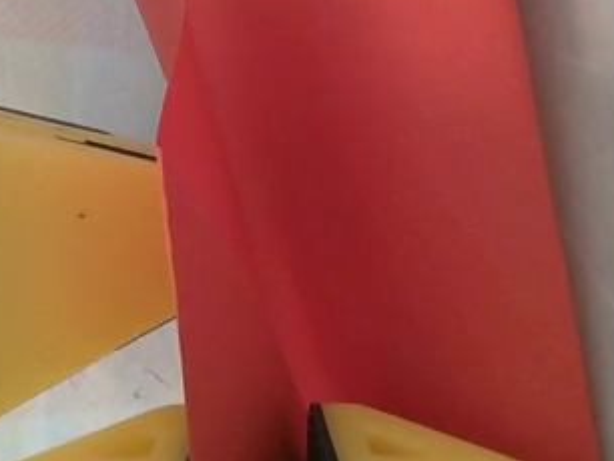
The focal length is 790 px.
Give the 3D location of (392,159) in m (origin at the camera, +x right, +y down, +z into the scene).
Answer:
(0.010, -0.009, 0.094)

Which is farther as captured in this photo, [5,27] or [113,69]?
[5,27]

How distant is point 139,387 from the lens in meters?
0.170

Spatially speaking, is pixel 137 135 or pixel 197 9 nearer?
pixel 197 9

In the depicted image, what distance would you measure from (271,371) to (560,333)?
0.033 m

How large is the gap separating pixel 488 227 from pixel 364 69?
25mm

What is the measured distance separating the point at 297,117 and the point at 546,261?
37 mm

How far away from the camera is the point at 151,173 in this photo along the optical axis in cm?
9.0

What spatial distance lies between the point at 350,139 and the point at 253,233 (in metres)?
0.020

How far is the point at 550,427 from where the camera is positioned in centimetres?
8.5

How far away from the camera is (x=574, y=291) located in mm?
86

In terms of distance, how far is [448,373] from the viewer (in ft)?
0.303

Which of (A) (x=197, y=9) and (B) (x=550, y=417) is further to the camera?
(A) (x=197, y=9)

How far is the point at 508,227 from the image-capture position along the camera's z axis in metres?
0.086

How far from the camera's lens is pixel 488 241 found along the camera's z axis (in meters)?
0.087

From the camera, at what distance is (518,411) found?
0.285ft

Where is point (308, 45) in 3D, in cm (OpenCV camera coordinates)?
(0.0, -2.4, 10.2)

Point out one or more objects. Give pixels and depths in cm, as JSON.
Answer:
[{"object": "paper", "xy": [380, 123], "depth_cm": 9.4}]
